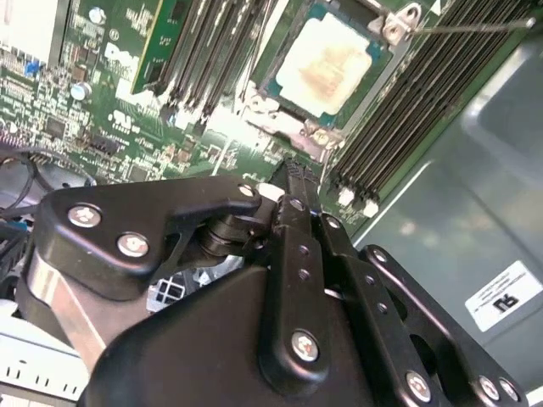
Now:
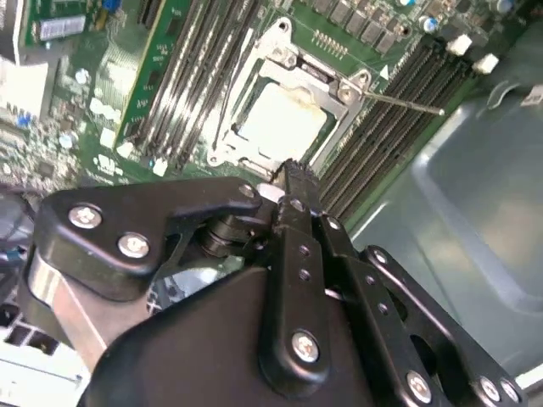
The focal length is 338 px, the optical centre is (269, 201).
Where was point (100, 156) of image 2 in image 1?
[116, 112]
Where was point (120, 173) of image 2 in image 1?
[137, 131]
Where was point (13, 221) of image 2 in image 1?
[18, 191]
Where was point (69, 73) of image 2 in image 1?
[81, 11]
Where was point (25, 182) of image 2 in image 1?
[32, 143]
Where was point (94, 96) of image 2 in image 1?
[109, 39]
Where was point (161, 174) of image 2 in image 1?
[183, 128]
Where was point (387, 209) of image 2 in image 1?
[432, 168]
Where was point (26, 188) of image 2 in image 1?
[35, 150]
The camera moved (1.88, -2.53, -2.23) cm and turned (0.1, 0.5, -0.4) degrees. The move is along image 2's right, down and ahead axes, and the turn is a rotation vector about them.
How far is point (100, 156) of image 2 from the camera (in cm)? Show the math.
Same point in image 1: (116, 112)
Lens distortion: small
Without the rotation = (116, 112) rotated by (-0.1, -0.5, 0.4) degrees = (113, 111)
Shift in y = 111 − 156 = -45 px
Pixels from centre = 111 − 201 = -90 px
Depth = (focal length × move down − pixels from centre × move ahead) / shift = (338 × (-2.53) − (-90) × (-2.23)) / (-45) = (-855.14 − 200.7) / (-45) = -1055.84 / (-45) = 23.5 cm
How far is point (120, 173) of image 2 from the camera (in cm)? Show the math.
Same point in image 1: (137, 131)
Lens distortion: small
Without the rotation = (137, 131) rotated by (-0.1, -0.5, 0.4) degrees = (134, 130)
Shift in y = 130 − 173 = -43 px
Pixels from centre = 130 − 201 = -71 px
Depth = (focal length × move down − pixels from centre × move ahead) / shift = (338 × (-2.53) − (-71) × (-2.23)) / (-43) = (-855.14 − 158.33) / (-43) = -1013.47 / (-43) = 23.6 cm
